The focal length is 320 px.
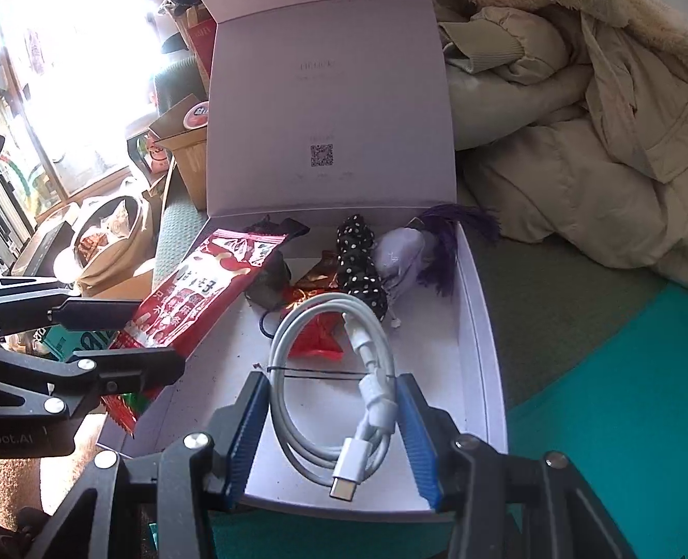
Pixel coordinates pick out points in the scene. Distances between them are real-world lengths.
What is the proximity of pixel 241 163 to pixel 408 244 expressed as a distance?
16.5 cm

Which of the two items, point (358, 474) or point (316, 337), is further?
point (316, 337)

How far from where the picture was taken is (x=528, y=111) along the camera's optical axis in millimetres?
241

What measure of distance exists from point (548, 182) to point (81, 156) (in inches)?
106.06

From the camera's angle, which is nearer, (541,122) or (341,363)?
(341,363)

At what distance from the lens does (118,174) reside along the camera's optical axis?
5.369 ft

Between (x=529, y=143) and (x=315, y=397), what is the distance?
1.022ft

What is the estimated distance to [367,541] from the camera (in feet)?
0.44

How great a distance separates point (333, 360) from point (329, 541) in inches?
4.95

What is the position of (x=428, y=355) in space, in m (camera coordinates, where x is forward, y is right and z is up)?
(0.218, 0.061, -0.054)

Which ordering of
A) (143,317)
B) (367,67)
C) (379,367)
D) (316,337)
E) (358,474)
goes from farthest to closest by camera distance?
(367,67) > (316,337) > (143,317) > (379,367) > (358,474)

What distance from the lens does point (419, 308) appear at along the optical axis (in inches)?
9.78

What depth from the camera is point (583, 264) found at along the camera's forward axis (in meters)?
0.27

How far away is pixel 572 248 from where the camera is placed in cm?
28.9

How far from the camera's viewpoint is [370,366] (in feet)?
0.40

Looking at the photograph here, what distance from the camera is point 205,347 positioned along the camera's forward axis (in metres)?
0.24

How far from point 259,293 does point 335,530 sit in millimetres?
187

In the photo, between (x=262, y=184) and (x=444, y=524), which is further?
(x=262, y=184)

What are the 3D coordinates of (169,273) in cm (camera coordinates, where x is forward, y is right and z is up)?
(32.2, -19.8, 0.9)

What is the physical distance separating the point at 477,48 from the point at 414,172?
14.6cm

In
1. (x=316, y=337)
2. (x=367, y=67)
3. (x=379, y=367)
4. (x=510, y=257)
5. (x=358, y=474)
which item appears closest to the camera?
(x=358, y=474)

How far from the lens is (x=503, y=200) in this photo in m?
0.29

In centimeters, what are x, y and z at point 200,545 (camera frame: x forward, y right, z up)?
(3.9, -2.7, -5.0)
